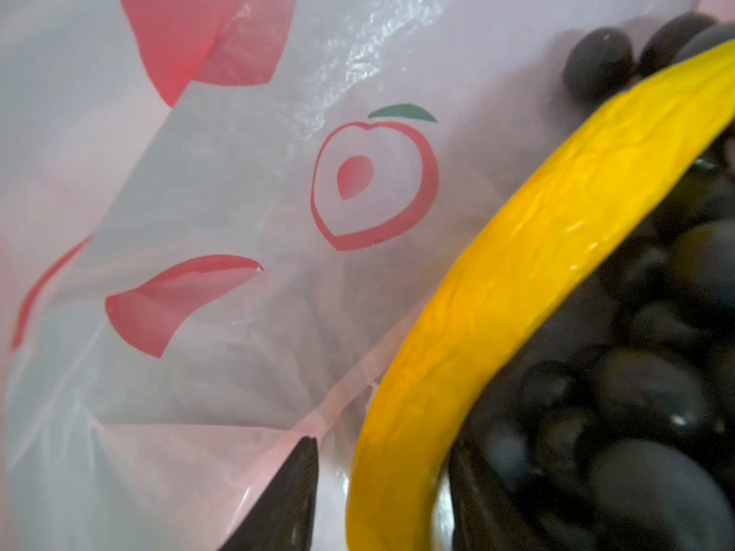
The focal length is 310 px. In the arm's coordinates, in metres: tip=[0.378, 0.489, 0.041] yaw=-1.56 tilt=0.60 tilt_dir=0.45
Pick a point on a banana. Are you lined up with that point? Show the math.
Banana: pixel (534, 267)
Where the gripper would land, going straight down: (380, 452)
Error right in the image ≈ 0.042 m
Error up in the image ≈ 0.051 m
Image right, in the arm's axes = (cos(yaw), sin(yaw)) = (cos(-1.56), sin(-1.56)) = (0.011, -1.000)
Image up, in the arm's axes = (-sin(yaw), cos(yaw)) = (1.000, 0.011)
Move = error right × image right + error up × image up = 0.042 × (0.011, -1.000) + 0.051 × (1.000, 0.011) = (0.051, -0.041) m
Target = tip + move = (0.378, 0.489) + (0.051, -0.041) = (0.429, 0.448) m
Distance to move = √(0.051² + (-0.041)²) = 0.065 m
Lined up (within 0.02 m)? 0.065 ≥ 0.02, so no
